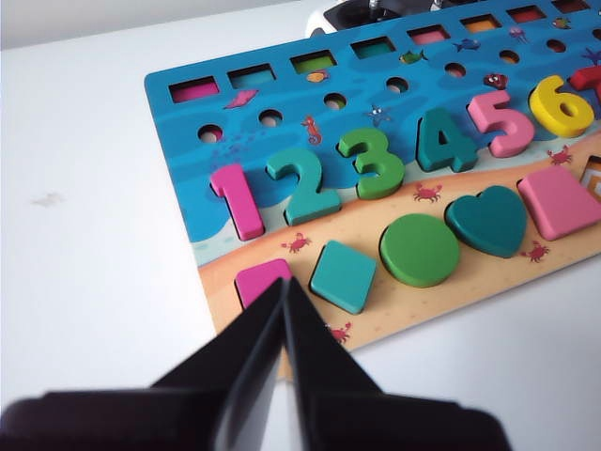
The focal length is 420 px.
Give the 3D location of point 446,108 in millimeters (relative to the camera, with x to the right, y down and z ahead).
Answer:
(86, -74, 268)

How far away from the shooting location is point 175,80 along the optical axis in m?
0.264

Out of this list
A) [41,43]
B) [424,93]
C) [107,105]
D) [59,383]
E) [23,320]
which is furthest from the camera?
[41,43]

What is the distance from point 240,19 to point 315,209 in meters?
0.343

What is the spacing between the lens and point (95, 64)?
39.1 centimetres

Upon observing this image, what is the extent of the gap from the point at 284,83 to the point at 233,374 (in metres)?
0.229

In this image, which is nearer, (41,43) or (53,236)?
(53,236)

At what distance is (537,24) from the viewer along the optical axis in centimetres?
31.6

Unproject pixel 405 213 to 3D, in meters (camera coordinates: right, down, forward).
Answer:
(0.052, -0.007, 0.229)

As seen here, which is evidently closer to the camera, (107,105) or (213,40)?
(107,105)

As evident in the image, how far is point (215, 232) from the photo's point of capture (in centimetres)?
21.8

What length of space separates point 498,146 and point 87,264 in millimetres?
253

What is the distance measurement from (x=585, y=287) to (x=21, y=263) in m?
0.325

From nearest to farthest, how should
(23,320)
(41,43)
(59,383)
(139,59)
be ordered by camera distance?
(59,383)
(23,320)
(139,59)
(41,43)

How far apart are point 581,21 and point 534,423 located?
29.7cm

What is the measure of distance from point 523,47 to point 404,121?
0.120 metres

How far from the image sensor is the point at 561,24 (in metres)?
0.317

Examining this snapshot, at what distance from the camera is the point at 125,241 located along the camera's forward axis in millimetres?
270

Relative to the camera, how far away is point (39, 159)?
1.032ft

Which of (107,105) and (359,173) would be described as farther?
(107,105)

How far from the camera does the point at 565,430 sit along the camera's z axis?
18.4cm

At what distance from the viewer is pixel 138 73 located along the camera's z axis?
1.256ft

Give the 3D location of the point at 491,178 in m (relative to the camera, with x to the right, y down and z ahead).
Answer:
(0.104, -0.027, 0.243)
